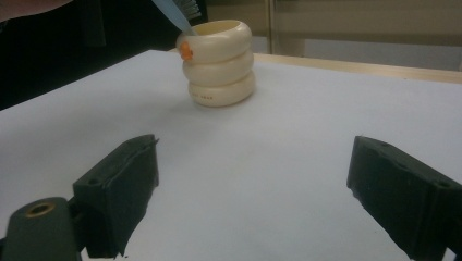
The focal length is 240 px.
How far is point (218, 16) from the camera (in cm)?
183.2
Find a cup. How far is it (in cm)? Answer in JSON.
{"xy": [216, 51], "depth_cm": 28.9}
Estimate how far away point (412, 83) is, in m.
0.33
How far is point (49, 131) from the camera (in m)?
0.35
